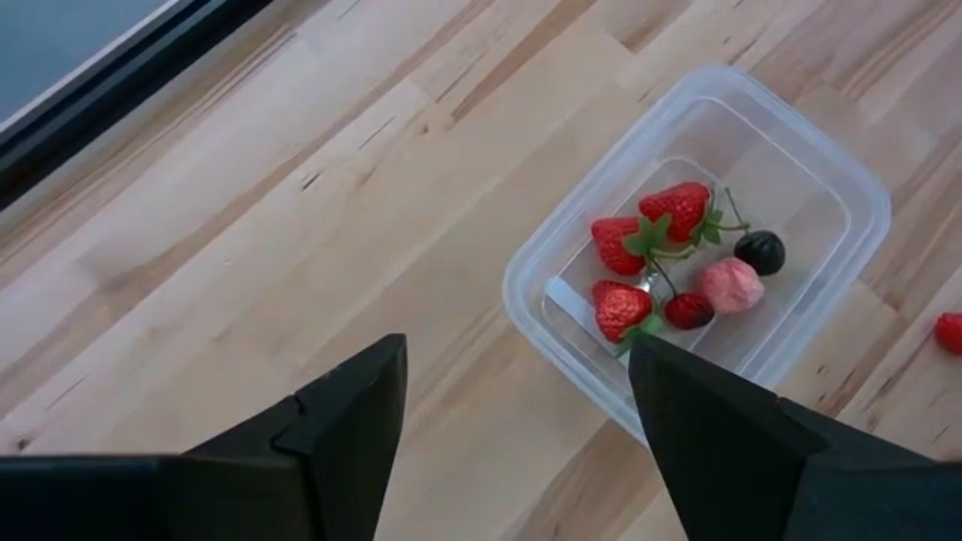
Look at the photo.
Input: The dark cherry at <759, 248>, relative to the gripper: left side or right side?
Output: The answer is right.
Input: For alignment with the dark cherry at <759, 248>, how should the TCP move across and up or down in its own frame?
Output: It's 14 cm right and 2 cm down in the gripper's frame.
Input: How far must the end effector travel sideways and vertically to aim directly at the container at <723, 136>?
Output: Shift 13 cm right and 3 cm up.
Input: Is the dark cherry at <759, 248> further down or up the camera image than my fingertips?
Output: In the camera image, the dark cherry at <759, 248> appears further up.
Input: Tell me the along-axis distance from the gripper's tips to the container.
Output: Roughly 20 cm ahead of the tips.
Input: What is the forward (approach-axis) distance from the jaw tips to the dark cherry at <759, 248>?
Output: Approximately 15 cm.
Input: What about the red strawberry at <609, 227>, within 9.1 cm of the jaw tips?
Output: no
